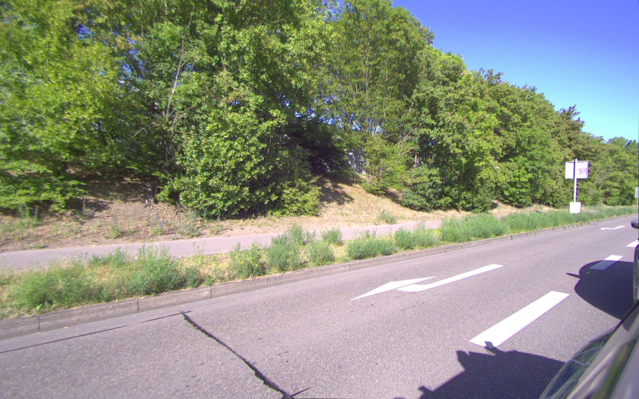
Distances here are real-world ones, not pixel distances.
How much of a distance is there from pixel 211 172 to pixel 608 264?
10628mm

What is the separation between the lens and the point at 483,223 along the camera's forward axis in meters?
11.4

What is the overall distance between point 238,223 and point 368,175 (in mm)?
11464

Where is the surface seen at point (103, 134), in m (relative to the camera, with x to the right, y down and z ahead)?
(-6.51, -1.80, 10.15)

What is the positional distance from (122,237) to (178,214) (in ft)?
7.04

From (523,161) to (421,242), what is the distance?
23162 mm

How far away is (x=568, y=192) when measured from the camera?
114 ft

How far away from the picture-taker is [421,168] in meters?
17.9

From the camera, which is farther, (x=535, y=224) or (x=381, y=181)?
(x=381, y=181)

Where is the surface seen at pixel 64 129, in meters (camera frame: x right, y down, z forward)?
(-5.99, -1.52, 7.89)

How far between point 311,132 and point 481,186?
11828 mm

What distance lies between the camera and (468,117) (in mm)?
17727

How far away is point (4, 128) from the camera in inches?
298

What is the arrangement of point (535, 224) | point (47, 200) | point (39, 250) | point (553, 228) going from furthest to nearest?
1. point (553, 228)
2. point (535, 224)
3. point (47, 200)
4. point (39, 250)

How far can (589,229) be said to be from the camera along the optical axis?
16918mm

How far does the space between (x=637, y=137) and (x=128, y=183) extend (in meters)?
90.3

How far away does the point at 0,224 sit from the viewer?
7451 mm

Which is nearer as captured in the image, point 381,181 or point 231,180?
point 231,180

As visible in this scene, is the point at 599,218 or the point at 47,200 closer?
the point at 47,200

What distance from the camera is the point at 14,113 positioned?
26.3 ft

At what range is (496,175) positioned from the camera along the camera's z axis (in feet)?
69.8

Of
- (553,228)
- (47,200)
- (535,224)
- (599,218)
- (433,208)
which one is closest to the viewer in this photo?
(47,200)

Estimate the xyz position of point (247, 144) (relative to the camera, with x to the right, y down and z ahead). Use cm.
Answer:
(-209, -151, 1014)
